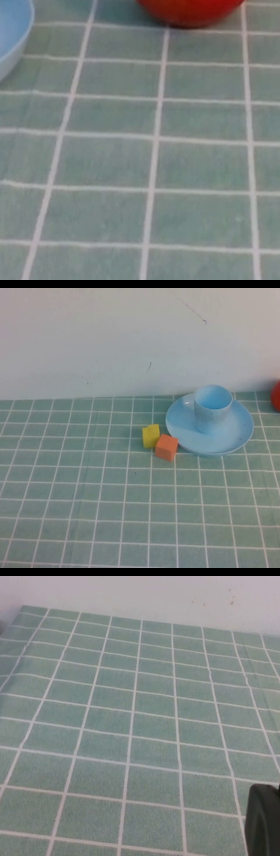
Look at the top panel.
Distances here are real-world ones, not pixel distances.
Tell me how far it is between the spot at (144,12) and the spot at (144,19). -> 0.4 inches
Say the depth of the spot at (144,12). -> 19.2 inches
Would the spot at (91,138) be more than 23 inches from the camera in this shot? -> No
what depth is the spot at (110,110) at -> 16.1 inches
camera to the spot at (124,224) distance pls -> 13.6 inches
